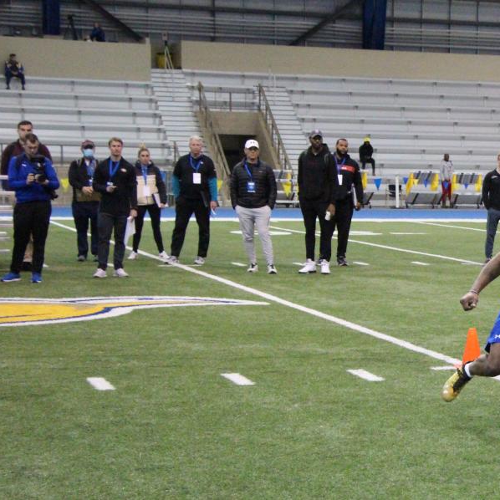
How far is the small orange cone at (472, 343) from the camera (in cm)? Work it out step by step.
Endpoints: (472, 327), (466, 363)
True span ≈ 26.9 cm
Span in pixels = sqrt((472 - 466)^2 + (363 - 327)^2) = 36 px
Focal length ≈ 1130 px
Depth = focal length * true span / span in pixels = 1130 * 26.9 / 36 = 844.4 cm
